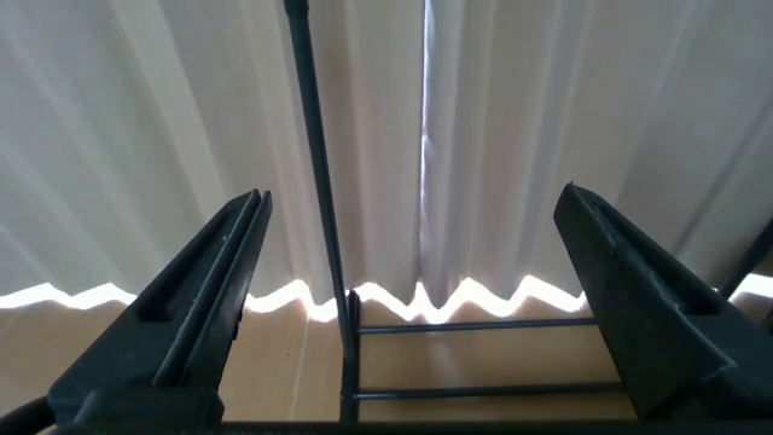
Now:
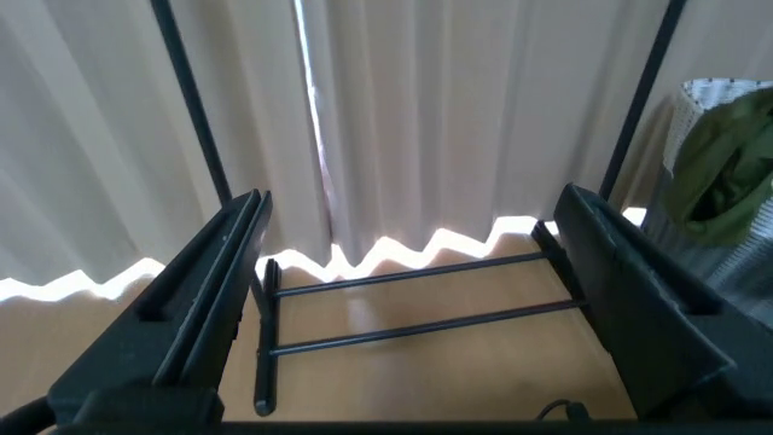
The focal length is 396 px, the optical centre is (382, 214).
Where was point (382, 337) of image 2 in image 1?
[466, 394]
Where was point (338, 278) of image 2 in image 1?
[420, 319]
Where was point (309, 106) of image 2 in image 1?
[421, 154]
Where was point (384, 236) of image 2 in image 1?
[469, 277]
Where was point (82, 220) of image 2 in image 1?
[179, 240]
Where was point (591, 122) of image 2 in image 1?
[724, 185]
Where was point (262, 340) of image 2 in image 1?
[345, 381]
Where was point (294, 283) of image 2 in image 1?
[374, 320]
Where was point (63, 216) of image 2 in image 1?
[163, 236]
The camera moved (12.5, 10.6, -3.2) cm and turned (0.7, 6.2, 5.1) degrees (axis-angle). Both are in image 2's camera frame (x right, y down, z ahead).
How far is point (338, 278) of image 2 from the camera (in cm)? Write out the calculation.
Match in image 1: (420, 319)
Lens distortion: small
Without the rotation = (420, 319) rotated by (-0.7, -6.2, -5.1) degrees = (387, 322)
Shift in x = 387 - 338 = 49 px
Pixels from centre = 387 - 382 = 5 px
Depth = (focal length · move right - pixels from centre · move ahead) / shift = (396 · 12.5 - 5 · (-3.2)) / 49 = (4950 - (-16)) / 49 = 4966 / 49 = 101.3 cm
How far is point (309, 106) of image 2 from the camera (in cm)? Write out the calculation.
Match in image 1: (421, 154)
Lens distortion: small
Without the rotation = (421, 154) rotated by (-0.7, -6.2, -5.1) degrees = (373, 158)
Shift in x = 373 - 309 = 64 px
Pixels from centre = 373 - 382 = -9 px
Depth = (focal length · move right - pixels from centre · move ahead) / shift = (396 · 12.5 - (-9) · (-3.2)) / 64 = (4950 - 28.8) / 64 = 4921.2 / 64 = 76.9 cm
